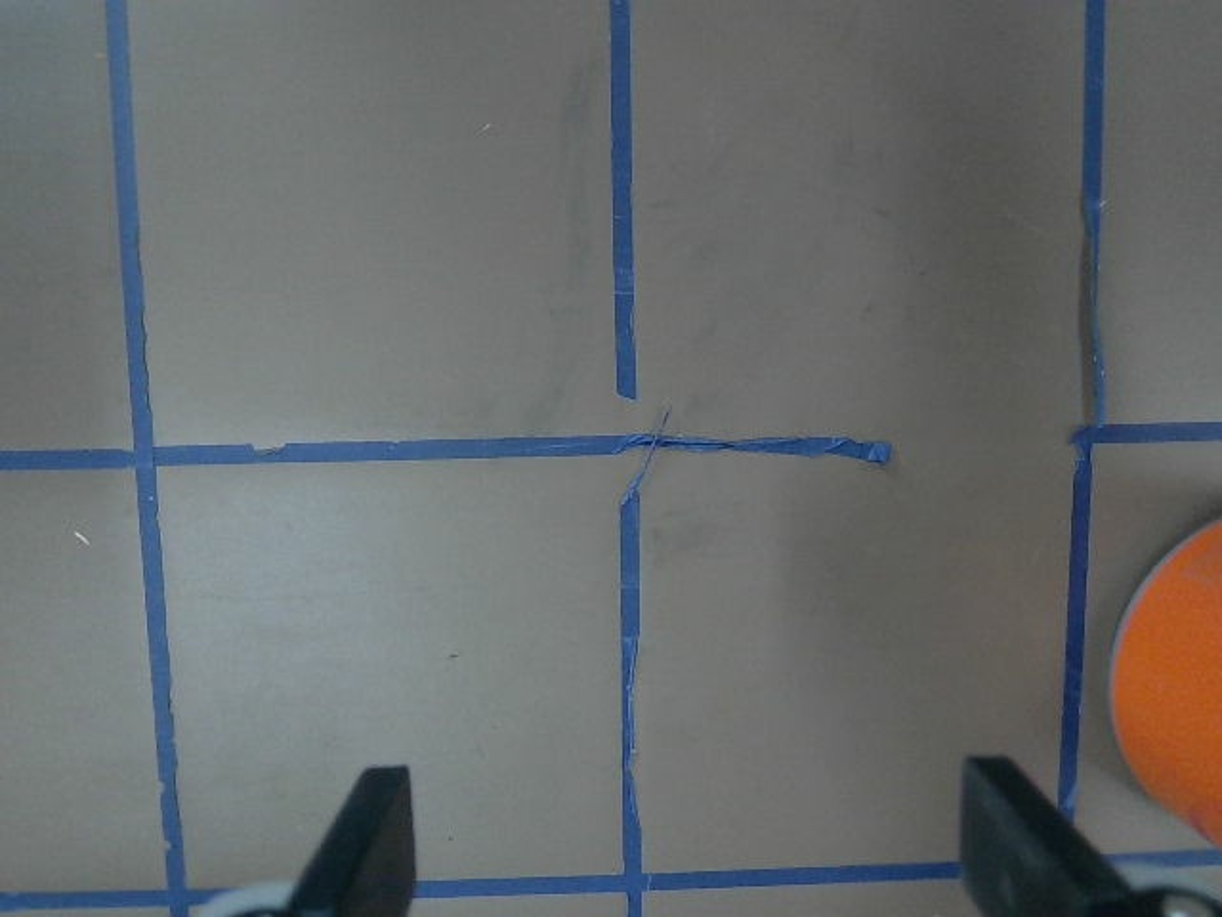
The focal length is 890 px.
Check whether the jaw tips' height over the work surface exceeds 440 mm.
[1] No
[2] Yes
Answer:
[1]
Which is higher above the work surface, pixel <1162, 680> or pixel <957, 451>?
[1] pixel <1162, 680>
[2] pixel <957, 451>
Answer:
[1]
